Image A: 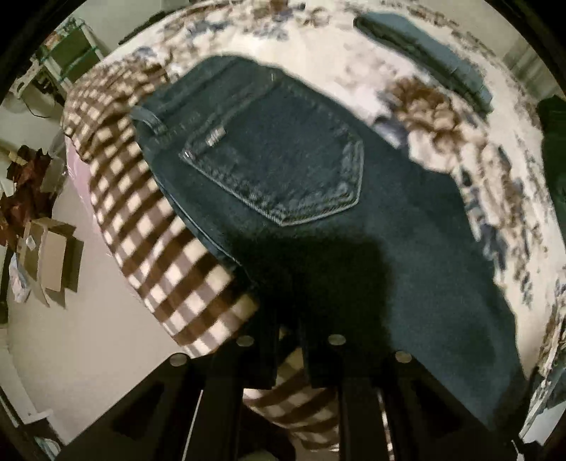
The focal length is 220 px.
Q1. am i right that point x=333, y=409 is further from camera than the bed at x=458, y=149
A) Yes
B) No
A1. B

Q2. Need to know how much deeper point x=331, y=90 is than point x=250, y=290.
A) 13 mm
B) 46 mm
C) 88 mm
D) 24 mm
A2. B

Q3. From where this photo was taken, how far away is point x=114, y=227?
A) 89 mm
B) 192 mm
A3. B

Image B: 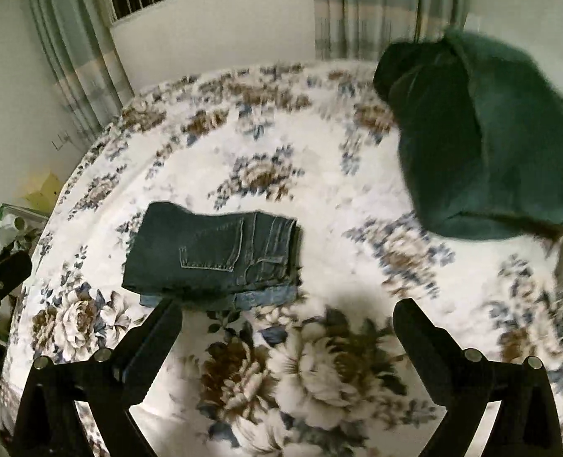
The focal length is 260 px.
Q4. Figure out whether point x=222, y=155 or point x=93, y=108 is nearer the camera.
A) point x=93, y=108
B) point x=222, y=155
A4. B

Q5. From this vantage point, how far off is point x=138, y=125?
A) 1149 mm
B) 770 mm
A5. B

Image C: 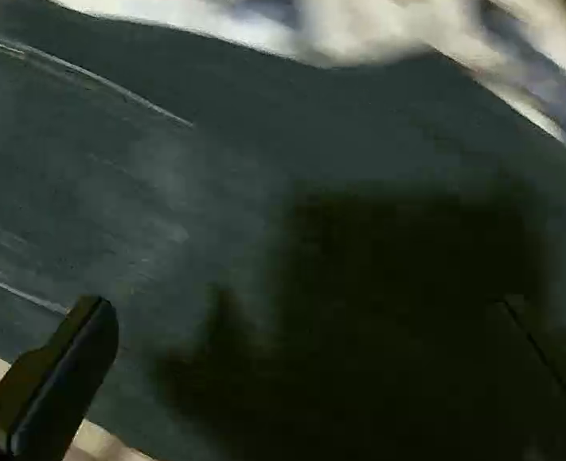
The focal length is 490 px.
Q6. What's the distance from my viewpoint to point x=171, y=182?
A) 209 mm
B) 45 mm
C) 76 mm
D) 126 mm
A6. A

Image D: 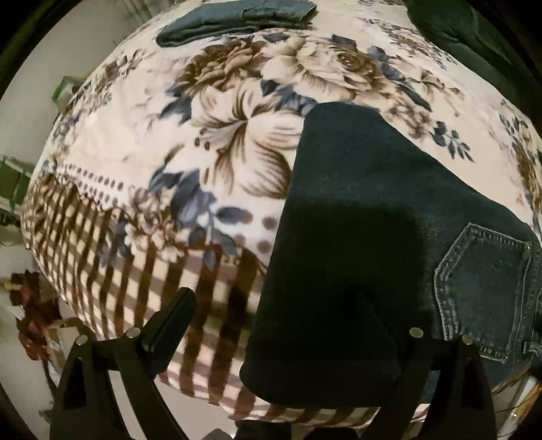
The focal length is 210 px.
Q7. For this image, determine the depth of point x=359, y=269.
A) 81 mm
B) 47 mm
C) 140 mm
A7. C

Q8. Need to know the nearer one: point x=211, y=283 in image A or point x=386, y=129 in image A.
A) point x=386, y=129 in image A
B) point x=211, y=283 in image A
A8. B

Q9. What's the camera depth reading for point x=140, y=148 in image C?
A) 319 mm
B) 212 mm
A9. B

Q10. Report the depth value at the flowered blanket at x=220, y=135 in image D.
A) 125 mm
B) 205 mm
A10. B

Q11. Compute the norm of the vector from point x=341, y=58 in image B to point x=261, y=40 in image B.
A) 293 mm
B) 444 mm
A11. B

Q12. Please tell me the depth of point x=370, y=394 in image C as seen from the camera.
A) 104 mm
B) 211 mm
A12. B

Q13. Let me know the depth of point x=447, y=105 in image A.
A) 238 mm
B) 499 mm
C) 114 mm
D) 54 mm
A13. A

